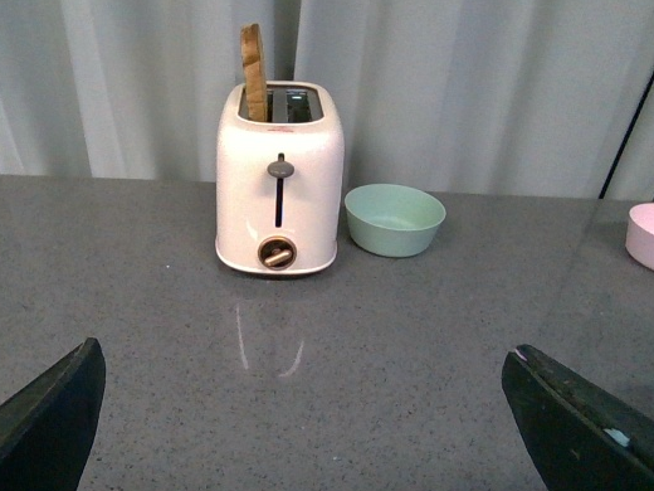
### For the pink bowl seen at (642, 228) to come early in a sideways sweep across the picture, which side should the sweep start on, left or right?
Right

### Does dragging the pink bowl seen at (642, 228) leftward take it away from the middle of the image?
No

